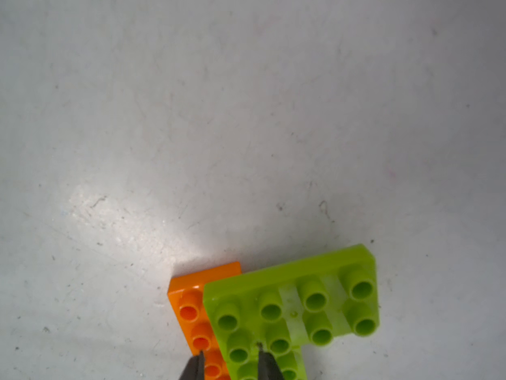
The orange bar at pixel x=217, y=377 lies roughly 3.1 centimeters from the fingertips.
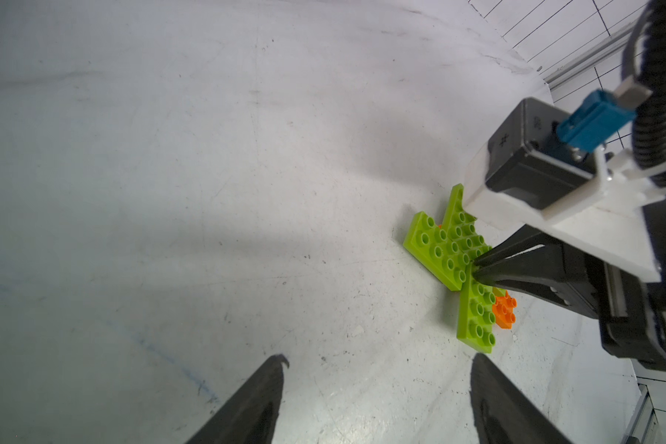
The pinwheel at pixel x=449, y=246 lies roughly 13.4 centimeters from the fingertips.
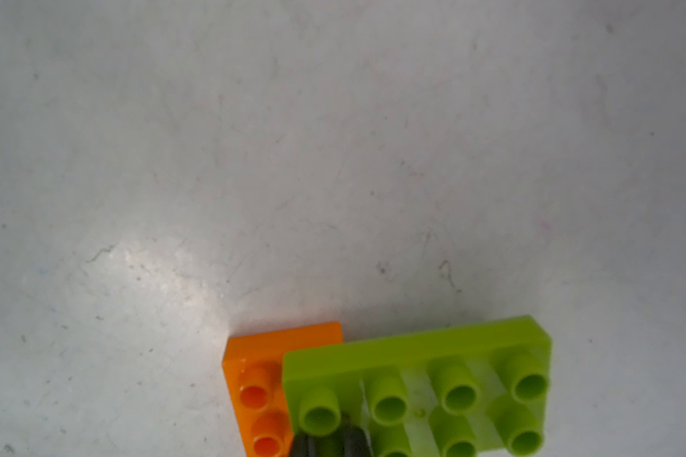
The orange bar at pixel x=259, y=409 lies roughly 2.1 centimeters from the fingertips.
